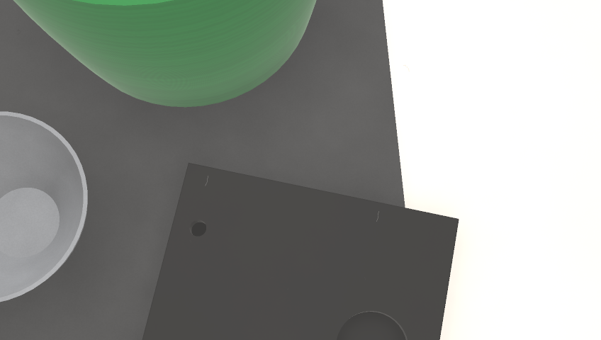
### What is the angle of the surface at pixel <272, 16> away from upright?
4 degrees

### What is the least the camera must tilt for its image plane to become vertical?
75 degrees

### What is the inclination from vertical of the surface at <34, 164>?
34 degrees

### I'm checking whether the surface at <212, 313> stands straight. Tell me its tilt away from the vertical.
90 degrees

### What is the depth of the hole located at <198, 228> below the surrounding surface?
0.7cm

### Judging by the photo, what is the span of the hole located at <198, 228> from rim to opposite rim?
0.9cm

